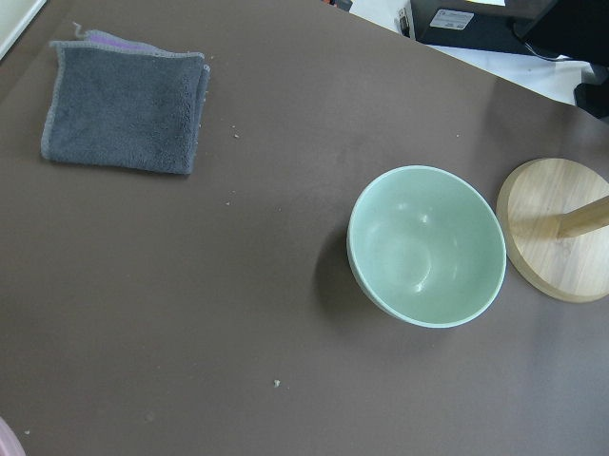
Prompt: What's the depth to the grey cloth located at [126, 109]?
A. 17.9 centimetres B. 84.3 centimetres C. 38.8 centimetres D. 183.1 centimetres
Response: C

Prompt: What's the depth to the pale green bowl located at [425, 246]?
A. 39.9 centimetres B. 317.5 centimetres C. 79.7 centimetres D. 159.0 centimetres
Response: A

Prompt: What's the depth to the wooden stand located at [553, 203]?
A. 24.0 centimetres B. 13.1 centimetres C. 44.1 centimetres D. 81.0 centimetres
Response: C

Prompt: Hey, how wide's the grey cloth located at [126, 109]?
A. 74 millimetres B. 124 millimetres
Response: B

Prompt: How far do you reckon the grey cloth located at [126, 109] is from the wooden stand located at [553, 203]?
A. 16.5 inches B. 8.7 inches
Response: A

